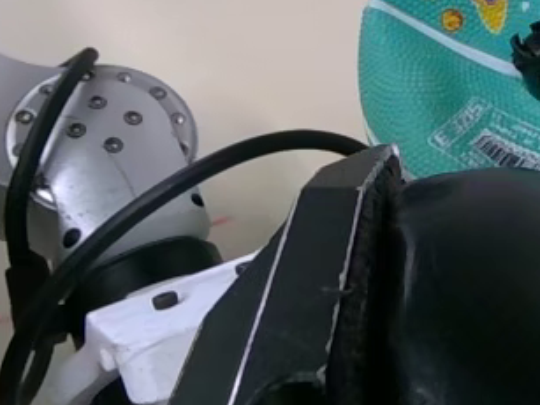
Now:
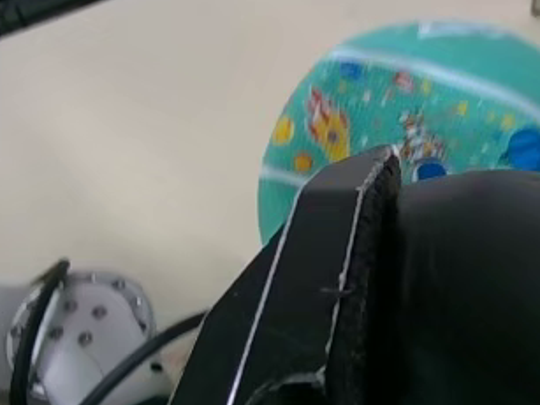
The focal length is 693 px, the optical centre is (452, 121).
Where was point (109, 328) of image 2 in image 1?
[144, 140]
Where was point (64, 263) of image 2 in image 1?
[92, 52]
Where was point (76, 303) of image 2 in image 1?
[105, 101]
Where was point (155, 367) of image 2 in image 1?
[196, 200]
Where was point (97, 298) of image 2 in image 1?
[132, 101]
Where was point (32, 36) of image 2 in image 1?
out of view
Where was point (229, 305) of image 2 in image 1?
on the gripper
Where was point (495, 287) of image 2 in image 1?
on the gripper
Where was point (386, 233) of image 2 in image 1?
on the gripper
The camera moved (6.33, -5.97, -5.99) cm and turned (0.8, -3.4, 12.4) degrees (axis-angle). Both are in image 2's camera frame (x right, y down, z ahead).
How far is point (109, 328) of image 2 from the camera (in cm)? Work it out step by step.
Match in image 1: (144, 140)
Lens distortion: small
Without the rotation = (144, 140) rotated by (-0.8, 3.4, -12.4) degrees = (203, 209)
Parallax in y = 209 - 328 = -119 px
Pixels from centre = 209 - 121 = 88 px
Depth = (focal length * move down - pixels from centre * move ahead) / parallax = (693 * (-5.97) - 88 * (-5.99)) / (-119) = (-4137.21 - (-527.12)) / (-119) = -3610.09 / (-119) = 30.3 cm
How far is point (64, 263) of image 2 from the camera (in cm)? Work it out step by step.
Match in image 1: (92, 52)
Lens distortion: too large to triangulate
Depth ~ 31.3 cm
